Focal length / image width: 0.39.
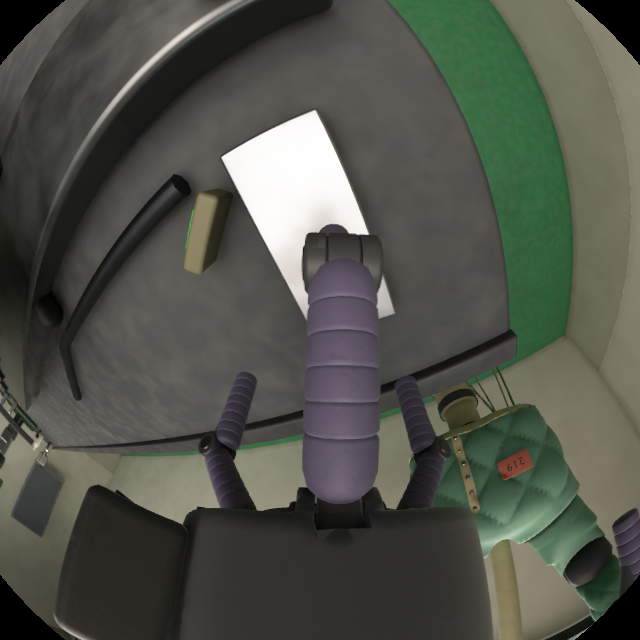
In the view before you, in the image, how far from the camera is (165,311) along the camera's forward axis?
0.778ft

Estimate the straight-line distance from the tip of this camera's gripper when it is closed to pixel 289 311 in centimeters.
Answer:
10.9

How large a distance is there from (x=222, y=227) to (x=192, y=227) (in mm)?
30

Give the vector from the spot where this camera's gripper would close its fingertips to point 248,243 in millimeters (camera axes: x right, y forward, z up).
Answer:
(-65, 66, 79)

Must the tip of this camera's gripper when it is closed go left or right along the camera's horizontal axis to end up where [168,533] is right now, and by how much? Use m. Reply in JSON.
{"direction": "left", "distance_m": 0.032}

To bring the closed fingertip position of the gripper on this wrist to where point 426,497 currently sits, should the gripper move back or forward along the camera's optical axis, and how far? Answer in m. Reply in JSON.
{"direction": "back", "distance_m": 0.057}

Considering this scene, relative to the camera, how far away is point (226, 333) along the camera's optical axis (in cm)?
25.0

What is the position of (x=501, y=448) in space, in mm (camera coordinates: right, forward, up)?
(351, 340, -249)

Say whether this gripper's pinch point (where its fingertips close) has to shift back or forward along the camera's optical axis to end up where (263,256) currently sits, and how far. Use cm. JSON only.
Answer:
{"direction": "forward", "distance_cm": 7.2}

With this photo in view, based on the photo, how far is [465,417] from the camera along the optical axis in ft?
1.786

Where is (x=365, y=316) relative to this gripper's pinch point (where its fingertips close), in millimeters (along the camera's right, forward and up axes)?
(3, -88, 14)

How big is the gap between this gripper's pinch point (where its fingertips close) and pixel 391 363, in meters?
0.158

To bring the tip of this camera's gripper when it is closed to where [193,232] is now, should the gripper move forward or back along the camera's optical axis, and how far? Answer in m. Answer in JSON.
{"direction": "forward", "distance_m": 0.026}

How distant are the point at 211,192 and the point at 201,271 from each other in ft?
0.202

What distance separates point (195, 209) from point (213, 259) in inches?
2.06

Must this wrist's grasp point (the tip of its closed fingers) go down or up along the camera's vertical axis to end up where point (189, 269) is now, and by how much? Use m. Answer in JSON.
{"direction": "up", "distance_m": 0.054}

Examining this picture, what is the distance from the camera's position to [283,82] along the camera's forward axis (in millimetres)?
121

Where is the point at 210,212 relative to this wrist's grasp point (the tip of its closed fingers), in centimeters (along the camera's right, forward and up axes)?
(-8.0, 1.8, 8.8)

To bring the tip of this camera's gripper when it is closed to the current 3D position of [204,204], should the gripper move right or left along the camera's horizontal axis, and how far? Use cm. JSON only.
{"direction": "left", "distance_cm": 8.4}

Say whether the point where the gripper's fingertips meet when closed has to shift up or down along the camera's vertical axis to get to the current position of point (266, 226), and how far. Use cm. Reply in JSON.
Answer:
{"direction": "up", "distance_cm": 8.4}
